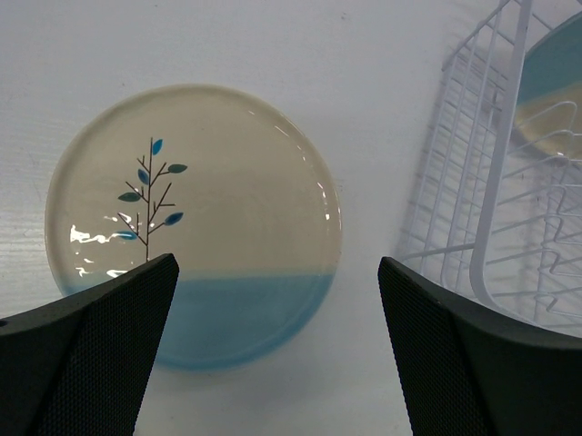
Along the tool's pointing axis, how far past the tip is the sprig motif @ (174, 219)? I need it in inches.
3.1 inches

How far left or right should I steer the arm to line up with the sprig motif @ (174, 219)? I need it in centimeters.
7.7 centimeters to the left

